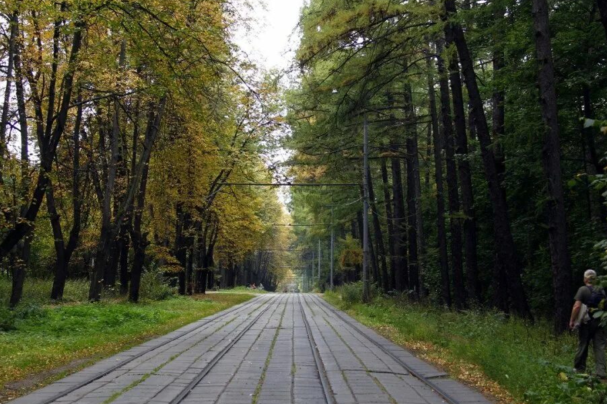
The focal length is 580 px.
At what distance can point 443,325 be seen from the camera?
15.6 meters

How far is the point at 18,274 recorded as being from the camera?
20835 millimetres

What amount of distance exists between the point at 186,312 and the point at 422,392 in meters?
16.6

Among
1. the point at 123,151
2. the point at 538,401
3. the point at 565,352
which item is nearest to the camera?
the point at 538,401

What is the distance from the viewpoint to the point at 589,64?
14.8m

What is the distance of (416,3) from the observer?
14319 mm

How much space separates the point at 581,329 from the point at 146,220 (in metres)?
25.6

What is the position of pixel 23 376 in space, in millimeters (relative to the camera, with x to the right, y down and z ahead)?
(-4561, 2854, 9249)

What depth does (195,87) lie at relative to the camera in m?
14.0

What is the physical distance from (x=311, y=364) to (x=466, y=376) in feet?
9.29

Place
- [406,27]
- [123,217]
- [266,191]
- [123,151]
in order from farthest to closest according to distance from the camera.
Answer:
[266,191]
[123,151]
[123,217]
[406,27]

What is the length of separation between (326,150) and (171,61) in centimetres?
1221

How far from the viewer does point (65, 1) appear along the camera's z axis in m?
12.2

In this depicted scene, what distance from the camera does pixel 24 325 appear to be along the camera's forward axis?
47.3 feet

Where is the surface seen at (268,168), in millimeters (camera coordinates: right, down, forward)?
(-1862, -1754, 30523)

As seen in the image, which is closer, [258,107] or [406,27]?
[406,27]

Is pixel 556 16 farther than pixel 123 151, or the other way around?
pixel 123 151

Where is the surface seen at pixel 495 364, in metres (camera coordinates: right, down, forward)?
(3.08, 2.61, 9.34)

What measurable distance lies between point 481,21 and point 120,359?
570 inches

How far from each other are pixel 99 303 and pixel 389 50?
1387cm

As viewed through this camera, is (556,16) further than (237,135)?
No

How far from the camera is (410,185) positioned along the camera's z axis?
97.3 feet

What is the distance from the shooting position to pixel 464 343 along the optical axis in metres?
12.1
